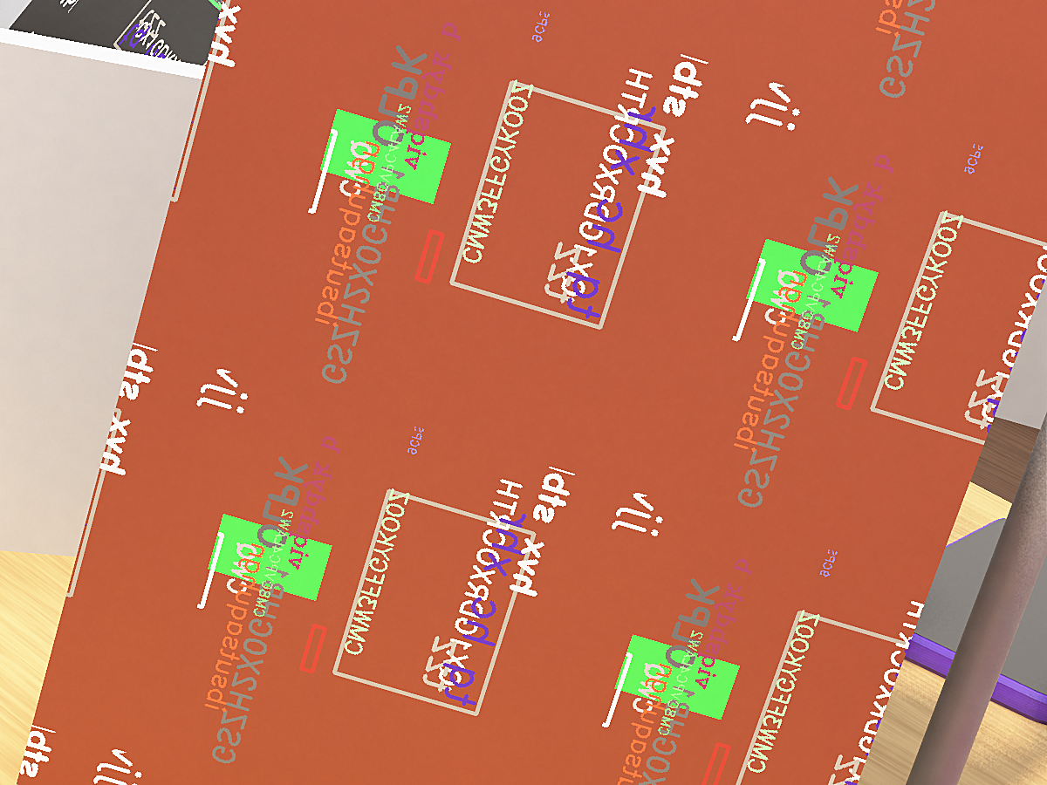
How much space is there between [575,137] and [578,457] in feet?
0.195

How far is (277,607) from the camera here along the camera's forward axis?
1.580 feet

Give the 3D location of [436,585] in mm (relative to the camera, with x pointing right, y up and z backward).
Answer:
(-16, -36, -479)

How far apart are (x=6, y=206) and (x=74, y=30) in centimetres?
16.3

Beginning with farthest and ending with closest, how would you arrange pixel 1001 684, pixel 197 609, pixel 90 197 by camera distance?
pixel 1001 684, pixel 90 197, pixel 197 609

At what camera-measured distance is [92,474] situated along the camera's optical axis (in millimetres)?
608

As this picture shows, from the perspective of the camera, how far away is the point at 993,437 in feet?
11.598

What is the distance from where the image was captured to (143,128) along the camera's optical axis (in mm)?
578

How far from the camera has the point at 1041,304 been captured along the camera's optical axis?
3594mm

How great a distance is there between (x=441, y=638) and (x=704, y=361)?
0.073m

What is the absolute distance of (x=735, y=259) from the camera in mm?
459

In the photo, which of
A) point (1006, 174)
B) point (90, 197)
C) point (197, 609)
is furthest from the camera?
point (90, 197)

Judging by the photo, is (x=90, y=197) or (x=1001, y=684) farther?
(x=1001, y=684)

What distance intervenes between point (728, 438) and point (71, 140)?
0.602ft

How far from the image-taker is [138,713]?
19.26 inches

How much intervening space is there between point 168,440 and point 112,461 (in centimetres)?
1.2

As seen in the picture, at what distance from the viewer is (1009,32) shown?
44.5 cm

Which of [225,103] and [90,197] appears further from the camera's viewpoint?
[90,197]

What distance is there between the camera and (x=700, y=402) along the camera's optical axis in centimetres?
46.7

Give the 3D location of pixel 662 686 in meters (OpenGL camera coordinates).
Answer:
(0.026, -0.055, -0.483)

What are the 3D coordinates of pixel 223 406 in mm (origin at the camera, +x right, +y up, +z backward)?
(-55, -3, -471)

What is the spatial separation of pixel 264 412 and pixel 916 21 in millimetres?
136

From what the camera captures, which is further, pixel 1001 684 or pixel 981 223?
pixel 1001 684
